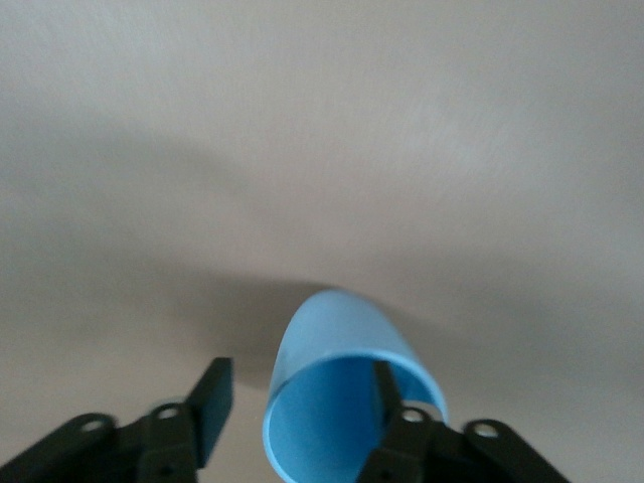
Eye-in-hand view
Is it the blue cup at x=337, y=404 or the point at x=376, y=442 that's farther from the camera?
Answer: the blue cup at x=337, y=404
If I'm looking through this camera, how far away is the point at x=259, y=198? (Unit: centimeters)
Answer: 24.1 cm
how far away is the blue cup at x=337, y=404 from the point at x=238, y=369
(Unit: centimeters)
Answer: 7.5 cm
Depth to the point at x=238, y=369, please. (Unit: centimeters)
Answer: 26.8 cm
The point at x=121, y=365 vs the point at x=57, y=108, which is nearer the lens?
Answer: the point at x=57, y=108
In three-dimensional space, how far apart are the point at x=121, y=365 and the point at x=259, y=198? (Unit: centimeters)
Answer: 14.8 cm
Any idea how far the point at x=514, y=125 is from the point at x=336, y=186? (Unit: centimeters)
Answer: 11.7 cm
